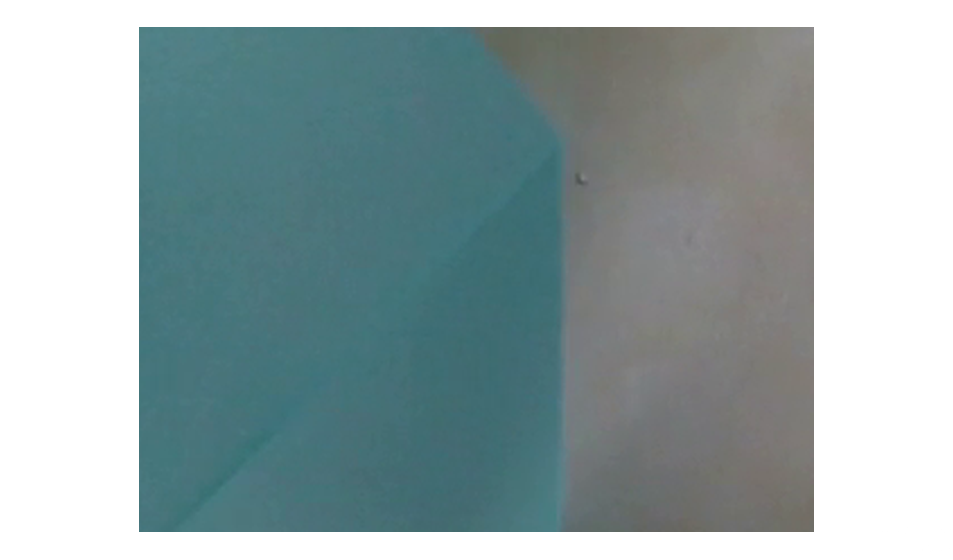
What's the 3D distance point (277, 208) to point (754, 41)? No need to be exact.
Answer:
~3 inches
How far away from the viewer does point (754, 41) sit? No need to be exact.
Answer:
~5 inches
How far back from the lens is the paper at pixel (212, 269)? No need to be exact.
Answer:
~5 inches
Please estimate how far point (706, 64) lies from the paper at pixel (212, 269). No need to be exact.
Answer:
~3 inches
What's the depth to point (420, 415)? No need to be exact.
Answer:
~5 inches
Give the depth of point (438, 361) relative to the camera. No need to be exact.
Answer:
~5 inches
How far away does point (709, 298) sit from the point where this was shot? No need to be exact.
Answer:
~5 inches
